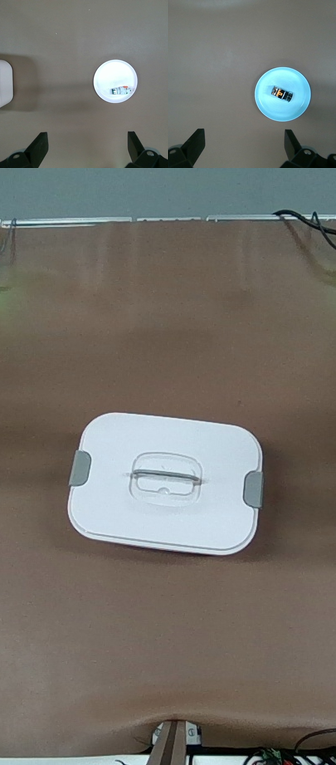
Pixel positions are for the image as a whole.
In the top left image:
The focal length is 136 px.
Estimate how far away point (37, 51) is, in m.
0.581
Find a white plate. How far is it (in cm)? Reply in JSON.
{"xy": [106, 78], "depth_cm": 58.8}
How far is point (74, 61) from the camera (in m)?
0.584
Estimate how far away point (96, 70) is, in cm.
58.8
